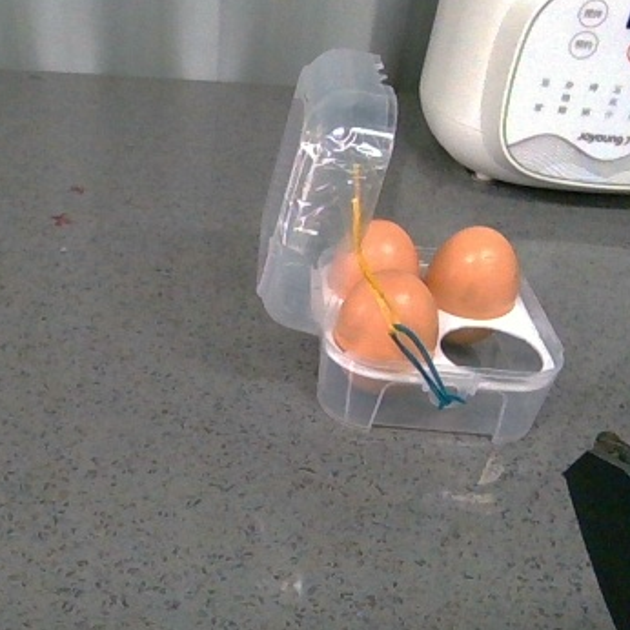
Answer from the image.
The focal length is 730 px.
Prompt: left or right of the gripper, the box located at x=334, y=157?
a. left b. right
Response: b

Prompt: How far are the tips of the gripper jaws from the egg located at x=363, y=326?
a. 35 centimeters b. 12 centimeters c. 7 centimeters d. 20 centimeters
Response: d

Prompt: Ignoring left-right and up-down, how far ahead of the fingers along the gripper's axis is the box?
a. 10 centimeters b. 6 centimeters c. 3 centimeters d. 17 centimeters
Response: d

